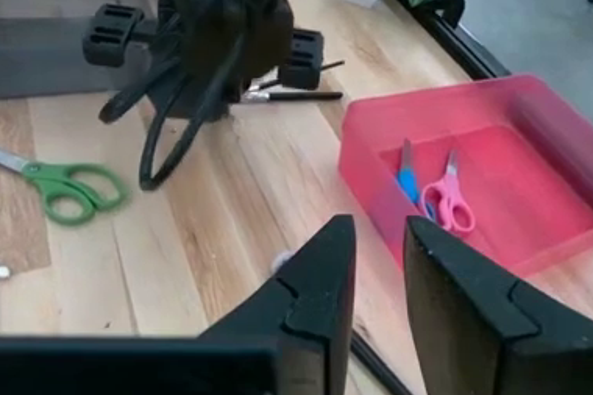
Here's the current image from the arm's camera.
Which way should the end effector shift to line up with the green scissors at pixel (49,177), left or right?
left
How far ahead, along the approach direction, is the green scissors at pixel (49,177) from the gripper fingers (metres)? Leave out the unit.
0.261
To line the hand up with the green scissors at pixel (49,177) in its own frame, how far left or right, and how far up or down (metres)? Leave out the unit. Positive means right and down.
[-0.230, 0.101]
